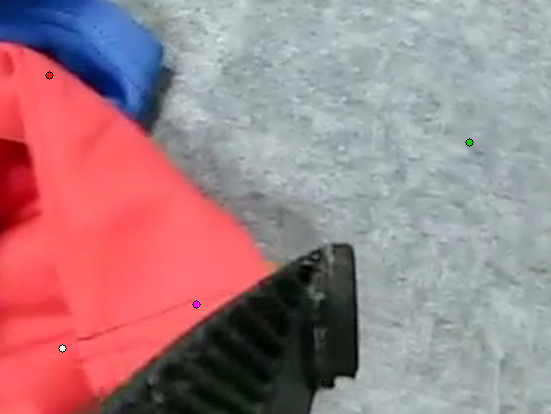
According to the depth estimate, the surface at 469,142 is 29.2 centimeters from the camera.
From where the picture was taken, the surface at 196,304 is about 26.0 centimeters away.
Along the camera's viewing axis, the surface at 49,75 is 27.4 centimeters out.
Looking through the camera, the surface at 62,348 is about 27.4 centimeters away.
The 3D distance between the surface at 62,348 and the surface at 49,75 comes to 8.0 centimeters.
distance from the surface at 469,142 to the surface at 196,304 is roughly 10.4 centimeters
